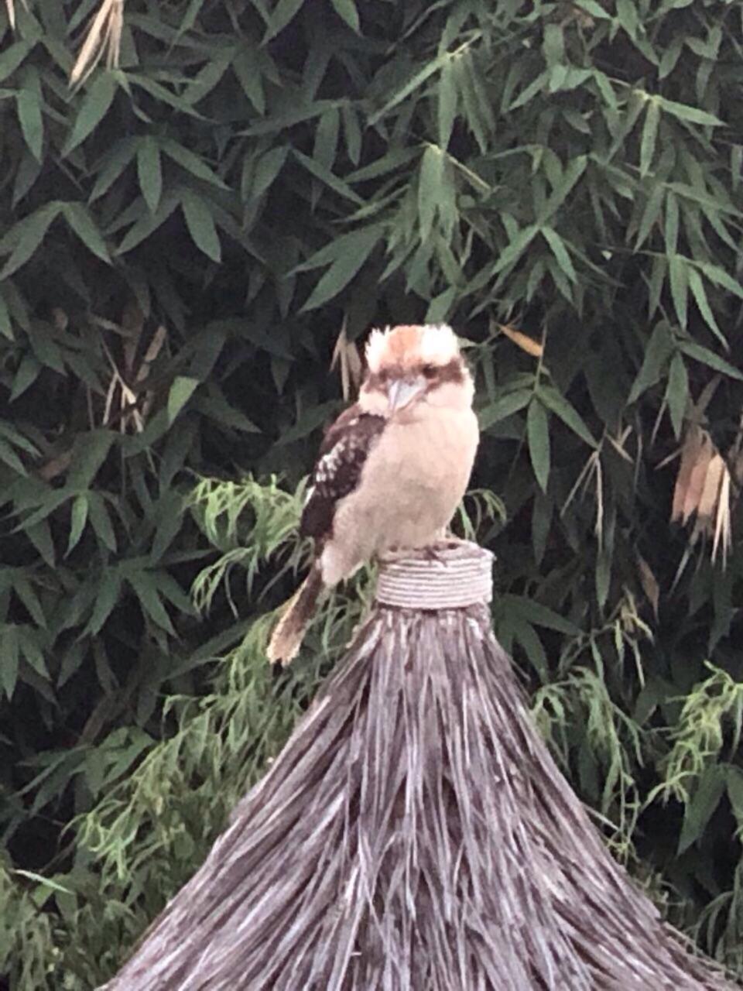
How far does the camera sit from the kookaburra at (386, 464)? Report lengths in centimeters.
202.7 centimeters.
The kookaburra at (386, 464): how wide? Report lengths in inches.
The kookaburra at (386, 464): about 5.3 inches.
